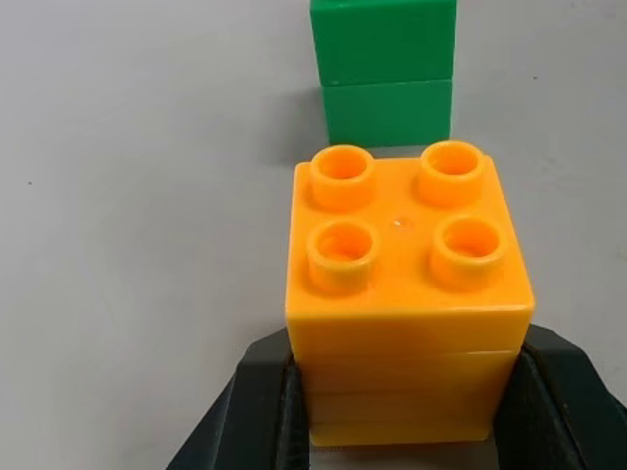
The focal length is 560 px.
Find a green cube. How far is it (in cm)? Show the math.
Location: (382, 27)
Edges: (314, 30), (454, 30)
Apparent size = 454 - 314 = 140 px
True size: about 2.7 cm
Depth = focal length * true size / apparent size = 560 * 2.7 / 140 = 10.8 cm
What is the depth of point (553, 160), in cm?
12.0
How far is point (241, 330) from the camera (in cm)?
9.4
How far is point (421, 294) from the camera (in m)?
0.072
